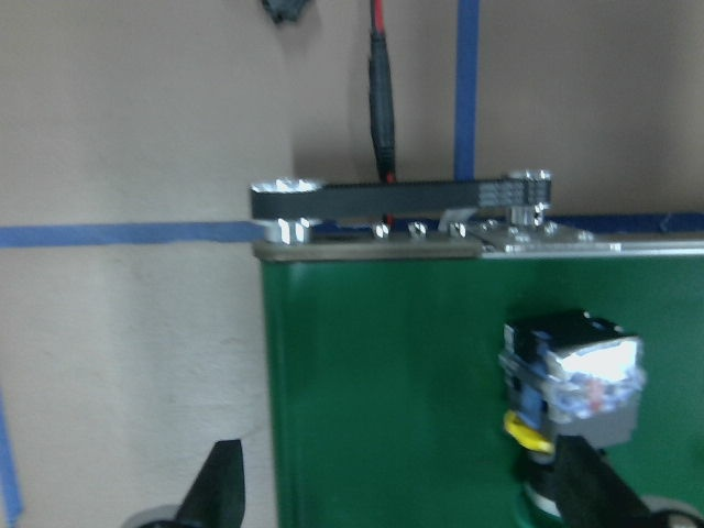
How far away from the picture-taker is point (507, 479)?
0.680ft

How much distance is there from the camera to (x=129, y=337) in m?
0.253

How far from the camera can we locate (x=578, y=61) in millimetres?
240

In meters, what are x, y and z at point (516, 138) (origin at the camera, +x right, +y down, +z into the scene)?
(0.078, -0.062, 0.245)

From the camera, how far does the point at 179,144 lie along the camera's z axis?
23.4 cm

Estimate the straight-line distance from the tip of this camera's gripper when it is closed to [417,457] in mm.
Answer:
47

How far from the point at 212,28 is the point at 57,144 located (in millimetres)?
88

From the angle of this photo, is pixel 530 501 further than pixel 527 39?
No

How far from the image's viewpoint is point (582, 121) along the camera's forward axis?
247 mm

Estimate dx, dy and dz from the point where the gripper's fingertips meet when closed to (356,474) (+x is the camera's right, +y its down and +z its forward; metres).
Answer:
(-0.012, 0.025, 0.041)

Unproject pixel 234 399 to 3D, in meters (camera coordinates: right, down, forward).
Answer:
(-0.062, 0.070, 0.265)

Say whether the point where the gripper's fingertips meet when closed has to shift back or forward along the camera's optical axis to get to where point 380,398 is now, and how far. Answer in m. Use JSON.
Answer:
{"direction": "forward", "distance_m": 0.034}

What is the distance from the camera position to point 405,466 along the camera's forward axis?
202 millimetres

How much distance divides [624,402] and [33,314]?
10.32 inches

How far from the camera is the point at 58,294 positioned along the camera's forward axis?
0.805 ft

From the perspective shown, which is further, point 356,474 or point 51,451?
point 51,451

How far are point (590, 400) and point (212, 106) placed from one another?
0.647ft

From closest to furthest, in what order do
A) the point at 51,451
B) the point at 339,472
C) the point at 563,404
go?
the point at 563,404 < the point at 339,472 < the point at 51,451

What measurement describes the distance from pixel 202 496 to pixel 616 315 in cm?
16.0

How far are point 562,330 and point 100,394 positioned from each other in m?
0.221

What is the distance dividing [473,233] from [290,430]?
10.3cm

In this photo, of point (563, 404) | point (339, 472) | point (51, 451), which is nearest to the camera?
point (563, 404)

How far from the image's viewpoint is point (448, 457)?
203 millimetres

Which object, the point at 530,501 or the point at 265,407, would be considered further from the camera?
the point at 265,407

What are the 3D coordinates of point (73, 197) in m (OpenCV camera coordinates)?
(-0.130, -0.032, 0.236)

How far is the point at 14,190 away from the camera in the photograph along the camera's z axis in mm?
233

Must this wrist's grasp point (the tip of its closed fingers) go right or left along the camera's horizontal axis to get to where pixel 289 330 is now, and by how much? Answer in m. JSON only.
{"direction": "left", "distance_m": 0.036}
